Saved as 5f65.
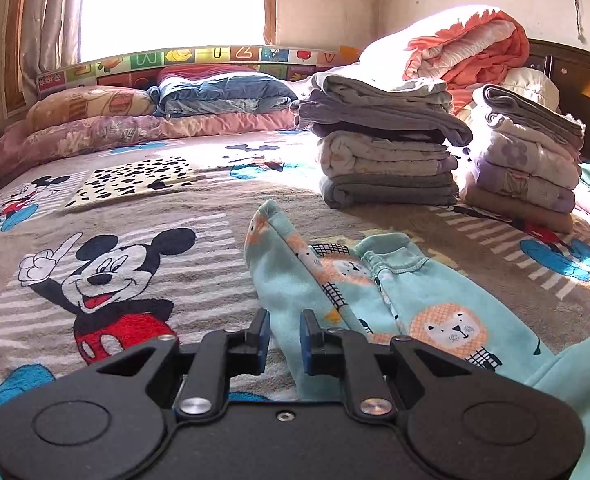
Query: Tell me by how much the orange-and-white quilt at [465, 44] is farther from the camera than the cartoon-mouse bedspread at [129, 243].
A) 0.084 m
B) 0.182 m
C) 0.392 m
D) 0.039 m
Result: C) 0.392 m
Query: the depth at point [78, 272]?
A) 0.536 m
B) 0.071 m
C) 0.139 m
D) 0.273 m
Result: D) 0.273 m
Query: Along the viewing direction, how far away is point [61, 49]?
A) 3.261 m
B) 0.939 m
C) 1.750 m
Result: B) 0.939 m
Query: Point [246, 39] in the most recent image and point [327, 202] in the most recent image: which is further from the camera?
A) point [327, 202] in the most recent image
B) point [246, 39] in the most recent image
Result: B) point [246, 39] in the most recent image
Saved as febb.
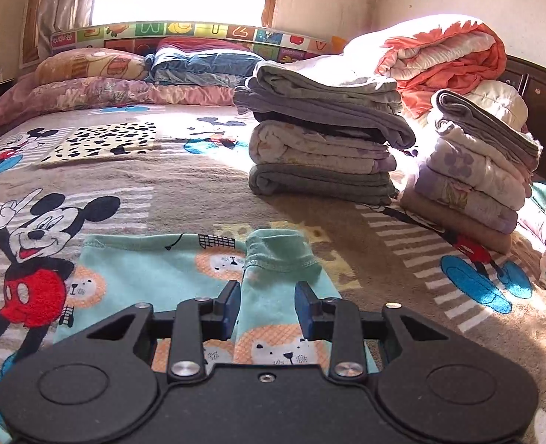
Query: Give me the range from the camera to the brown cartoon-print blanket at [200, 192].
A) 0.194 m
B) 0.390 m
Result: B) 0.390 m
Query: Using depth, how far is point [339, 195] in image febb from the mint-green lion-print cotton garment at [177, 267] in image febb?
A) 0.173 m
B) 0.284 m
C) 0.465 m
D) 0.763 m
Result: B) 0.284 m
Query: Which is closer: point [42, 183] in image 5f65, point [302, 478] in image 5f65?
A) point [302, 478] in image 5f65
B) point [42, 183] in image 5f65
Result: A) point [302, 478] in image 5f65
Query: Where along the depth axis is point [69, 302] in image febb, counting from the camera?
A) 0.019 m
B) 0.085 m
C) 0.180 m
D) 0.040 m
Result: C) 0.180 m
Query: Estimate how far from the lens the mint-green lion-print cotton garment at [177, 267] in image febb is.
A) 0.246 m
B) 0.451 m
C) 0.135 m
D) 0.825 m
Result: A) 0.246 m
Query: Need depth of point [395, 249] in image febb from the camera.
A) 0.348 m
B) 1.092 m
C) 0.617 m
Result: A) 0.348 m
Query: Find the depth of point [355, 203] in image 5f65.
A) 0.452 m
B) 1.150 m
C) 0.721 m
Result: A) 0.452 m
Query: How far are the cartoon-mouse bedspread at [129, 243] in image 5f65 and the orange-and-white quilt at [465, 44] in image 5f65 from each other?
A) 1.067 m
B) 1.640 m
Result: A) 1.067 m
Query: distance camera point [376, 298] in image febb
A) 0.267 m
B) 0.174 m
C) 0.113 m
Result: A) 0.267 m
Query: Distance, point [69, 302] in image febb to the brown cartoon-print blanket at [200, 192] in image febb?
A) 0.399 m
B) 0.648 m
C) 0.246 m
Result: C) 0.246 m
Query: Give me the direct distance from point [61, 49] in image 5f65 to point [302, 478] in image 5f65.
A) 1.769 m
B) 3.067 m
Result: A) 1.769 m
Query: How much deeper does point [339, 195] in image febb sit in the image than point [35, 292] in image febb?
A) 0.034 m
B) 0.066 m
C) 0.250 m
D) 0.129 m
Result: C) 0.250 m
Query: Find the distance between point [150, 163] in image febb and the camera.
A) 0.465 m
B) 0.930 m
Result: A) 0.465 m
